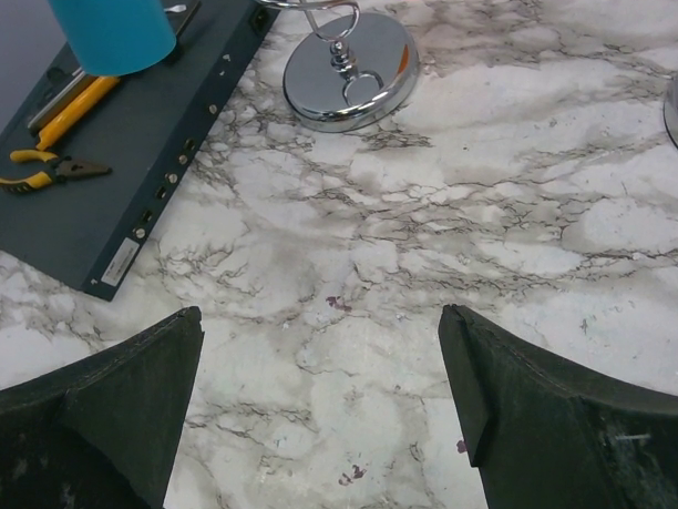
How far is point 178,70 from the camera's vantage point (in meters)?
0.50

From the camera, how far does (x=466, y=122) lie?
1.322 feet

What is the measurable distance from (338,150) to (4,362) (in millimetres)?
433

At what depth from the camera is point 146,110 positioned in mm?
489

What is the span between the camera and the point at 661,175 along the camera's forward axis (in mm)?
330

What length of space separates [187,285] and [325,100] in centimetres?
23.2

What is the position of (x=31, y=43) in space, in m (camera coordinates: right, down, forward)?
(-0.438, -0.300, 0.618)

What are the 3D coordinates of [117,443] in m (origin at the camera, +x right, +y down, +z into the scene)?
(-0.049, 0.042, 0.094)

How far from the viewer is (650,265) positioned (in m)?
0.31

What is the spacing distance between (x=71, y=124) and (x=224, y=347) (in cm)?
33.9

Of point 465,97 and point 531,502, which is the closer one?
point 531,502

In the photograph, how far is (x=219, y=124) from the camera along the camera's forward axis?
1.665 ft

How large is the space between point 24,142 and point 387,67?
457 mm

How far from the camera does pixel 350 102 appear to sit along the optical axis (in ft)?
1.42

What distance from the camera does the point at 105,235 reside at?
434 mm

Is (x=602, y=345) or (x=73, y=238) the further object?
(x=73, y=238)

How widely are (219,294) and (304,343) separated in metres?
0.10

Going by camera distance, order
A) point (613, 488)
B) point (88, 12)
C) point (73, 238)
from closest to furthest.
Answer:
point (613, 488)
point (88, 12)
point (73, 238)

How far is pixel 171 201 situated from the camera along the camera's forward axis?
1.590 feet

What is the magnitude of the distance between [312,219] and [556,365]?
336 mm

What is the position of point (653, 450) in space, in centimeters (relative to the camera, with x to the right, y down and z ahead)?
(3.8, 2.4, 5.1)

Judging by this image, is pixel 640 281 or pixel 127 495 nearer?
pixel 127 495

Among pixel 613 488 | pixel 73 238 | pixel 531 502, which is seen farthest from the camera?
pixel 73 238
